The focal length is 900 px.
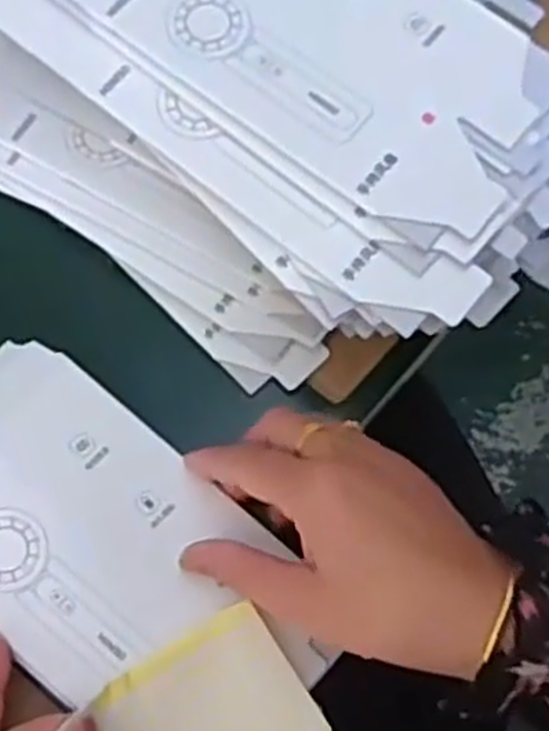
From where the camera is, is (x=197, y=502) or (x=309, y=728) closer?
(x=309, y=728)

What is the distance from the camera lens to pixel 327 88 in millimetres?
439

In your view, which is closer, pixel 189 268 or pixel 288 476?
pixel 288 476

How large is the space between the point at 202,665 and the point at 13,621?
0.089 meters

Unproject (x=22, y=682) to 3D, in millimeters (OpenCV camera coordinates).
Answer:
(-116, 145, 394)

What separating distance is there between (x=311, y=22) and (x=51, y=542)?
270mm

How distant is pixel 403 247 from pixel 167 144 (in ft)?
0.398

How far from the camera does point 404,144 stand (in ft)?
1.410

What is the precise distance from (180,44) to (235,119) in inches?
1.75

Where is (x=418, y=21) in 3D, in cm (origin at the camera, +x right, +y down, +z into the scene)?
(6.6, -15.6, 45.6)

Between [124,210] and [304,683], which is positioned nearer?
[304,683]

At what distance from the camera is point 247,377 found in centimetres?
47.3

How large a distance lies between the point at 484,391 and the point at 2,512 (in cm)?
94.7

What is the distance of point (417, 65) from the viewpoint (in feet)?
1.464

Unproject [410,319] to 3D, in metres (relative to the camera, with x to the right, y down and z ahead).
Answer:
(0.060, -0.019, 0.411)

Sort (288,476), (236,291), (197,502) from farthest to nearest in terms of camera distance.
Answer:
(236,291)
(197,502)
(288,476)

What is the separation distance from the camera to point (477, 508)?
663 mm

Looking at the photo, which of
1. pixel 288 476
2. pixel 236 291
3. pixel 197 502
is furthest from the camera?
pixel 236 291

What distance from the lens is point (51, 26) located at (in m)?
0.454

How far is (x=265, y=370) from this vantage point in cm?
47.2

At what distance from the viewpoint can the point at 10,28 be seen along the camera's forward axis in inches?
18.12

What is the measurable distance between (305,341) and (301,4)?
15.4cm

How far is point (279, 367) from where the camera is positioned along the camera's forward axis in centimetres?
47.1
